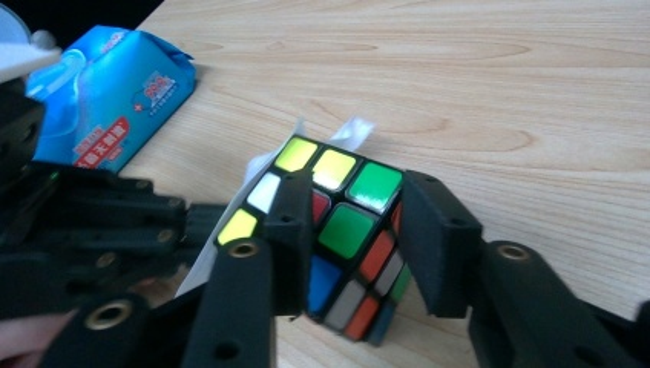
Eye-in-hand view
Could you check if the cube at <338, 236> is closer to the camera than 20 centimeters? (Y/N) Y
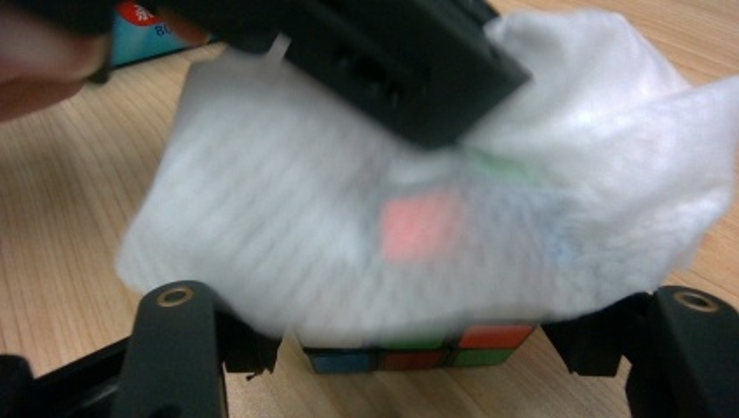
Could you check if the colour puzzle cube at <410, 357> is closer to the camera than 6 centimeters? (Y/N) N
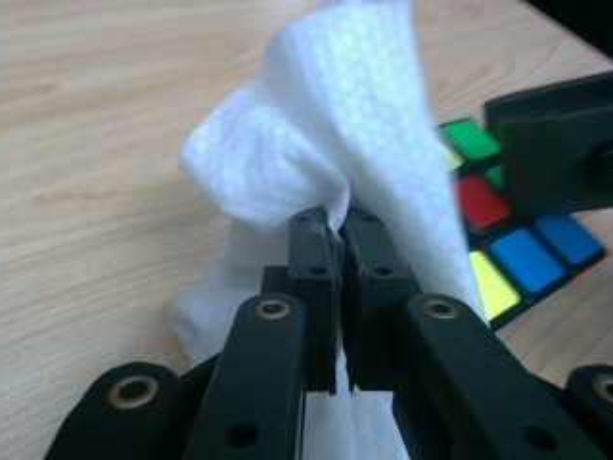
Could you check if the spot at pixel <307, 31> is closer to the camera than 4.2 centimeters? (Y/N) N
